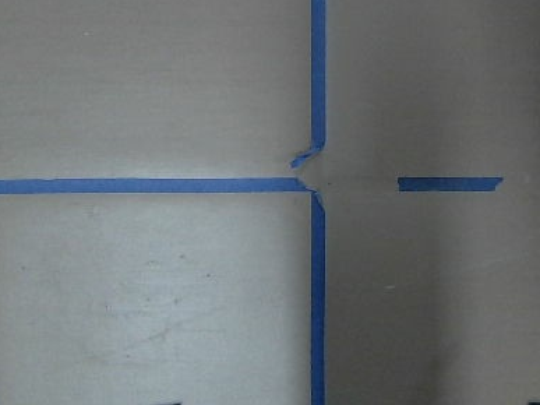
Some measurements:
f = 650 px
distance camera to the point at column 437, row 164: 44.9 centimeters
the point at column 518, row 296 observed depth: 46.1 centimeters
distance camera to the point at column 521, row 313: 46.3 centimeters
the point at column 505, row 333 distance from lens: 46.5 centimeters
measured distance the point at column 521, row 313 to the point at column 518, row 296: 1.3 centimeters
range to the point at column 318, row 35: 43.9 centimeters
